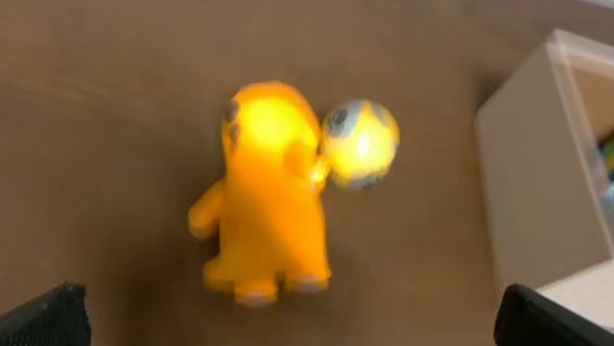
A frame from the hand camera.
Need depth of the container @ [535, 170] from the camera. Answer in inches.
12.5 inches.

Is it the case that the surface at [533, 93] is closer to the camera than the surface at [315, 259]?
No.

From this vantage point, how far off is the surface at [484, 263]? Answer in inches.
13.4 inches.

What distance separates the ball @ [359, 142] from the surface at [315, 259]? Answer in inches.
3.7 inches.

The ball @ [359, 142] — depth? Answer in inches.
11.8 inches.

Estimate the distance from the camera to the surface at [439, 253]. Answer in inches.
13.2 inches.

Depth comparison between the surface at [50, 207] and the surface at [361, 240]: which is farther?
The surface at [361, 240].

